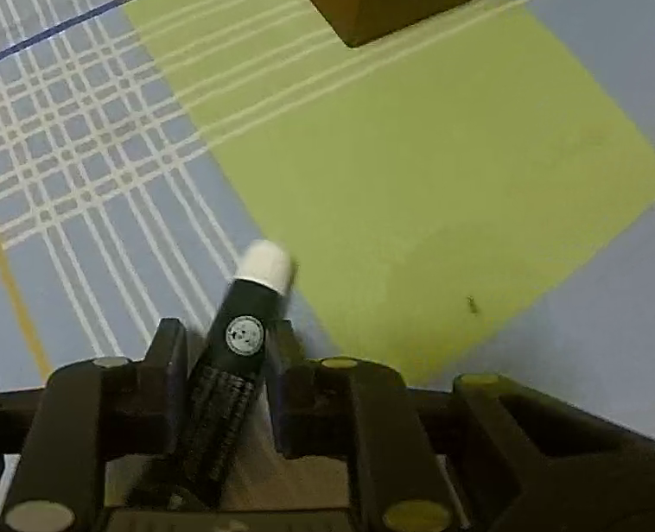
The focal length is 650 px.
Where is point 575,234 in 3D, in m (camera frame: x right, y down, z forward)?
(0.086, -0.009, 0.210)

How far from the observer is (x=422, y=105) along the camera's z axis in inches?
8.73

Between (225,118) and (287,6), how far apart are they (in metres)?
0.057

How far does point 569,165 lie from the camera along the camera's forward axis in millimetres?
220

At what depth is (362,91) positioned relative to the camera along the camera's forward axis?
0.221 metres

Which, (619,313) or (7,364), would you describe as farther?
(619,313)

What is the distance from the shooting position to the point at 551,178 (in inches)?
8.57

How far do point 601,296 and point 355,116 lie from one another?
10.5cm

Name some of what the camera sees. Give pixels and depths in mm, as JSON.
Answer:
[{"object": "slim dark green tube", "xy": [232, 370], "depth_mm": 162}]

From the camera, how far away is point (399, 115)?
219mm

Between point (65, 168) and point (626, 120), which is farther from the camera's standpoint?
point (626, 120)

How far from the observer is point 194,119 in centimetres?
20.9

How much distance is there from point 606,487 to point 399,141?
6.38 inches

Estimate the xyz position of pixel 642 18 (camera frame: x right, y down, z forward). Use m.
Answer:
(0.149, -0.106, 0.256)

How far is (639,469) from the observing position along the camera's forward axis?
7.2 centimetres

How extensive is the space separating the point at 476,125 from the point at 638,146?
2.74 inches

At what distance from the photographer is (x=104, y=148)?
0.201 meters

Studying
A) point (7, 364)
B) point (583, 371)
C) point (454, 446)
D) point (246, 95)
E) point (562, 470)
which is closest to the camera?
point (562, 470)
